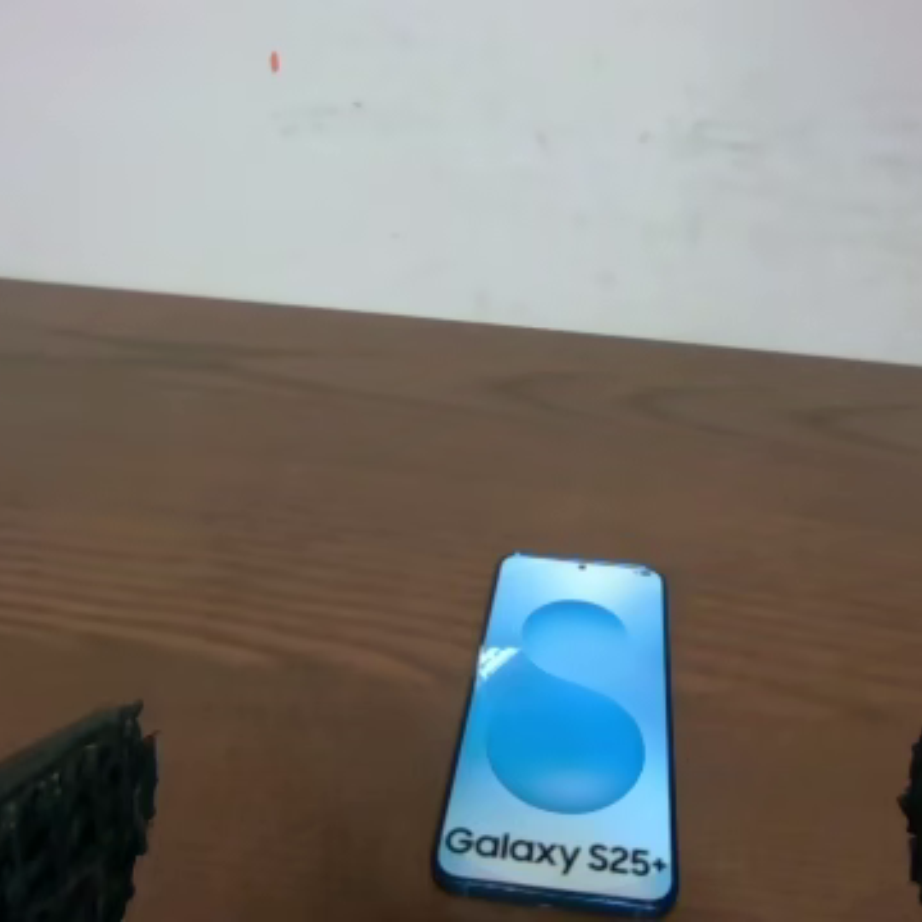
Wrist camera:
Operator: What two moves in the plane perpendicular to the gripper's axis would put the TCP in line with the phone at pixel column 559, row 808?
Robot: 0.7 cm right, 14.5 cm down
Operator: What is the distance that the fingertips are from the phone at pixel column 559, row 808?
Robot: approx 18.9 cm
